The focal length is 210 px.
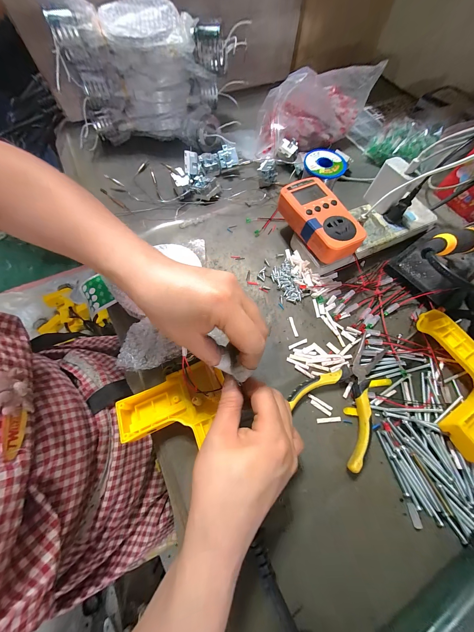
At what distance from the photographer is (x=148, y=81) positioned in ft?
1.185

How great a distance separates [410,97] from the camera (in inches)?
19.90

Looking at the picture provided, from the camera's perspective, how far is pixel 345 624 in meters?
0.186

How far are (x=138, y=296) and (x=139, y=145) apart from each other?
1.452 ft

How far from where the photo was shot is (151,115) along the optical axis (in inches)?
15.57

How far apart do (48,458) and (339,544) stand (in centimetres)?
28.8

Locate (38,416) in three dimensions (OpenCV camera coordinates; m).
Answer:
(-0.194, 0.098, 0.207)

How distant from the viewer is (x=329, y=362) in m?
0.271

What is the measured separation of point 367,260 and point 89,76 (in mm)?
538

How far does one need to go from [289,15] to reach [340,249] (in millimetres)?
584

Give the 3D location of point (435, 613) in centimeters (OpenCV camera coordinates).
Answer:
(16.3, 24.5, 17.5)

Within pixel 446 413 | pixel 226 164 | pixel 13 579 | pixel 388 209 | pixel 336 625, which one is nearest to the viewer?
pixel 13 579

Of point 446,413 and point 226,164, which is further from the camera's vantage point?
point 226,164

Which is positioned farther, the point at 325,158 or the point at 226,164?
the point at 226,164

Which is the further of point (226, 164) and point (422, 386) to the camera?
point (226, 164)

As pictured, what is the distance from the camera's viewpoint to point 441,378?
26.8 centimetres

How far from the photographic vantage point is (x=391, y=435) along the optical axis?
240 millimetres

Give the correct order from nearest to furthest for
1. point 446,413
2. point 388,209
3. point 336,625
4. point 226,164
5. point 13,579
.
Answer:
point 13,579, point 336,625, point 446,413, point 388,209, point 226,164

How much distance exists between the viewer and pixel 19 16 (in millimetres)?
332

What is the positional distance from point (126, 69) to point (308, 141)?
0.335 metres

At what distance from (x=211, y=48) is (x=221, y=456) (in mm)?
546

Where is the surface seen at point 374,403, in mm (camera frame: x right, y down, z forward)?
(165, 105, 255)

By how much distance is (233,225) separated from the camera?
1.179 ft
